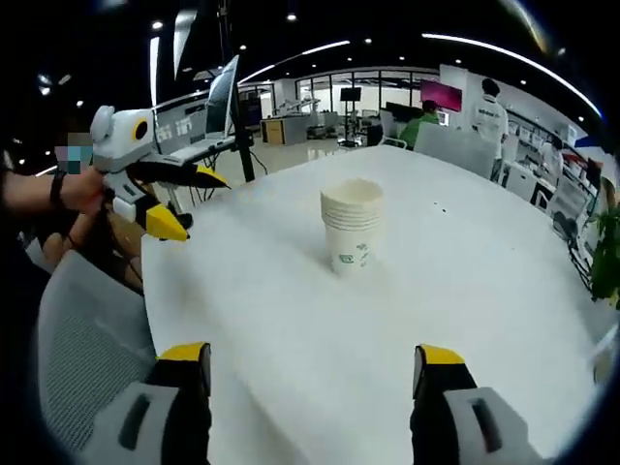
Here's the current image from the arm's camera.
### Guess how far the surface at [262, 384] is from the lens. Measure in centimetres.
~17.0 centimetres.

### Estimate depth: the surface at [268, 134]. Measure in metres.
~4.218 metres.

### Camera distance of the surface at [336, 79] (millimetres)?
~3759 millimetres.

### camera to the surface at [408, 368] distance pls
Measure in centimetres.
~17.0 centimetres.

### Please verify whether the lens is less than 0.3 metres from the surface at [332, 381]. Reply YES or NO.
YES.

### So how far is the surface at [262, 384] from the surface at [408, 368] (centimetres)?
~15.4 centimetres.

